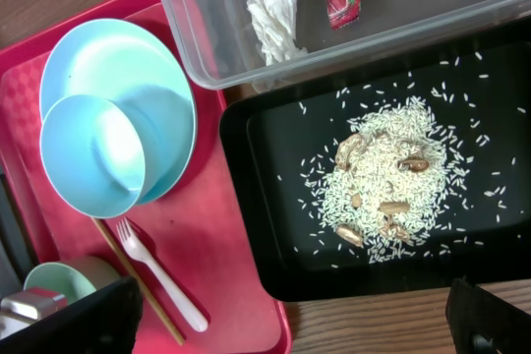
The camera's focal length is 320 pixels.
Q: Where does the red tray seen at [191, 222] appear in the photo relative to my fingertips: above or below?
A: above
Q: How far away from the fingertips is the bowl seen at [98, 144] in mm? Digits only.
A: 335
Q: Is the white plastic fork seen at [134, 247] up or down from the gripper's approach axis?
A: down
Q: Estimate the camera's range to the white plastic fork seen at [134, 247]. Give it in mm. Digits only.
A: 356
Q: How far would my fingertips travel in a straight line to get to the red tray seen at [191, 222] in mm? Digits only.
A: 273
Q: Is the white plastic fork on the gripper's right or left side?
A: left
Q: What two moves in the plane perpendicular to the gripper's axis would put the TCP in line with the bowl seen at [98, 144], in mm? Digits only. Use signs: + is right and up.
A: [-214, -40]
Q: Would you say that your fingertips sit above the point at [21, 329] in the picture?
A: yes
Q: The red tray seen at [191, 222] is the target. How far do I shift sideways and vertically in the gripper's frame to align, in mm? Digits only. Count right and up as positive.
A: [-112, -117]
